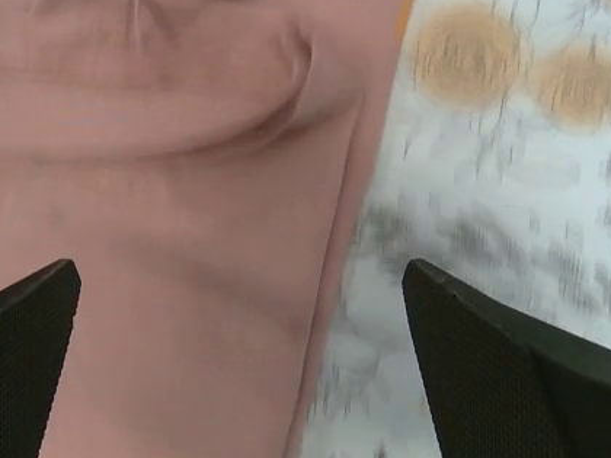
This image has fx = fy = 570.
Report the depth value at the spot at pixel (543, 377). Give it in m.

0.085 m

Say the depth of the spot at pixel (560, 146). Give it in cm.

20.8 cm

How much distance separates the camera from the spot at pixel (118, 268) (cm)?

24.3 cm

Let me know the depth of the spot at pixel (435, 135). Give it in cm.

21.7 cm

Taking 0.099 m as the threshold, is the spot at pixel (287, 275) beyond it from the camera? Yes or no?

yes

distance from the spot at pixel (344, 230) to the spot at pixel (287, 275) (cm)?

2.9 cm

